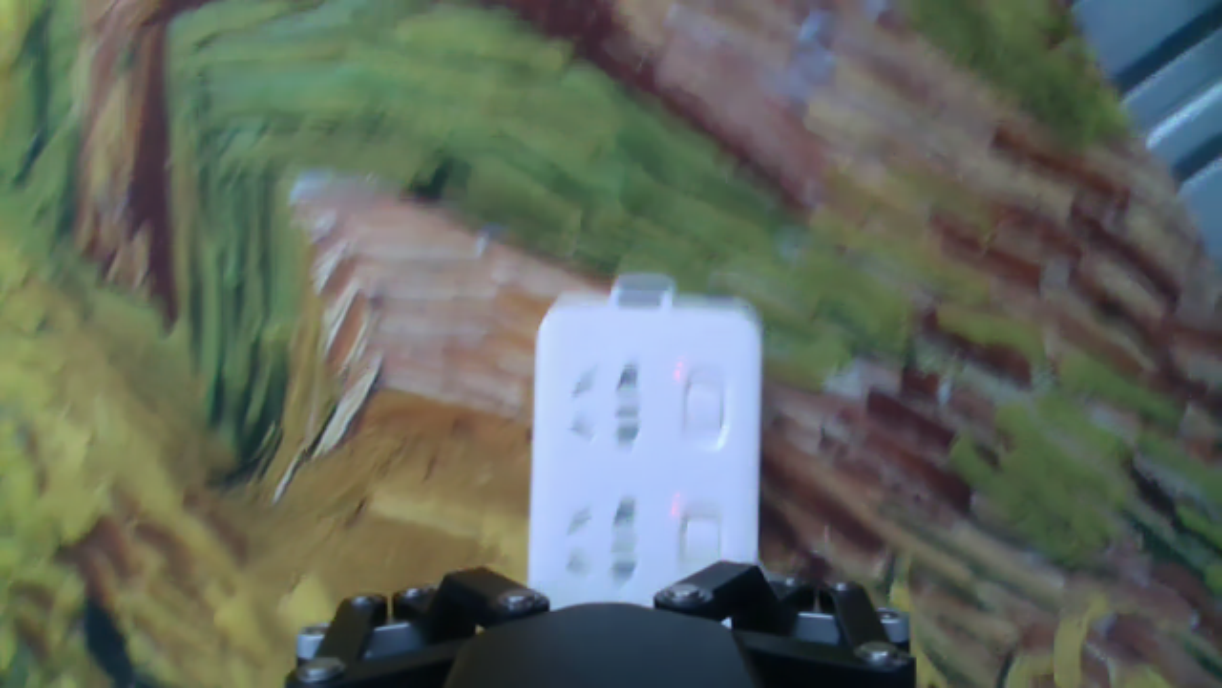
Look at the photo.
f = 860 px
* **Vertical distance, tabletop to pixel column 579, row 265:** 0 cm
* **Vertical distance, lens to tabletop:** 30 cm
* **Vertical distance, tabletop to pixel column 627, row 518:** 3 cm
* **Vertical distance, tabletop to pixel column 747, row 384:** 3 cm
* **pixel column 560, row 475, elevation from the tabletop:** 3 cm
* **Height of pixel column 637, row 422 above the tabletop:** 3 cm
